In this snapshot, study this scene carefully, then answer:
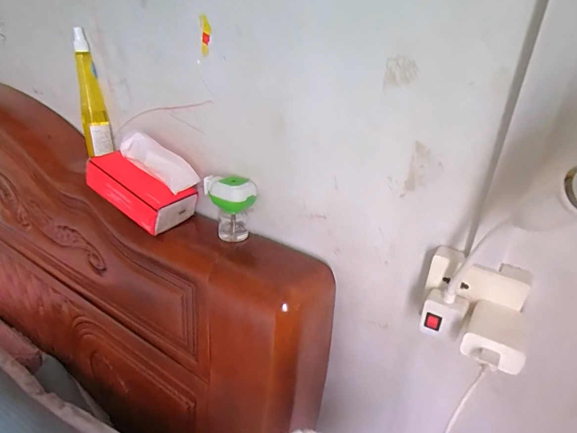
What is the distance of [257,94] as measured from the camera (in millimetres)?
476

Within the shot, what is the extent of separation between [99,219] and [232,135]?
0.947ft

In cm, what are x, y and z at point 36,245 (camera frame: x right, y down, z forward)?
(-57.8, 6.7, 82.2)

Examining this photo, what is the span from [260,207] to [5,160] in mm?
639

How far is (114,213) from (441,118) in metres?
0.479

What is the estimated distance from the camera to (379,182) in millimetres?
435

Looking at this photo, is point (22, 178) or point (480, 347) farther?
point (22, 178)

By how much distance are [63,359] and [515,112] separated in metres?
1.082

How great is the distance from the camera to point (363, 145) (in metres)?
0.432

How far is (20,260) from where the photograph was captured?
0.916 meters

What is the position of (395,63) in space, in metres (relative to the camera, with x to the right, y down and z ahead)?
(0.097, -0.140, 0.377)

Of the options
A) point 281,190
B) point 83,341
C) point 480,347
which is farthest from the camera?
point 83,341

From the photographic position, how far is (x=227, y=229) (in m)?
0.556

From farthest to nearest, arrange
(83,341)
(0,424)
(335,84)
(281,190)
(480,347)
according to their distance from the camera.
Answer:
(83,341) → (0,424) → (281,190) → (335,84) → (480,347)

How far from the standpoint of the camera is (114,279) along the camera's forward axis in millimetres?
704

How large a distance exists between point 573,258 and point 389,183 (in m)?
0.173

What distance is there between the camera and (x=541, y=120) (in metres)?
0.318

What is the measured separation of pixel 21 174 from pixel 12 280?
42.7cm

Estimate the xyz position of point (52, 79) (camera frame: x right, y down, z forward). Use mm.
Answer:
(-504, -292, 789)

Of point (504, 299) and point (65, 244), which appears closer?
point (504, 299)

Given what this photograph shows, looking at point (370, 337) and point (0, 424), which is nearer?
point (370, 337)

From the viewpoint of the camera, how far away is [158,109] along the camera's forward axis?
600 millimetres

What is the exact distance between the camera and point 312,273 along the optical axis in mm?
487
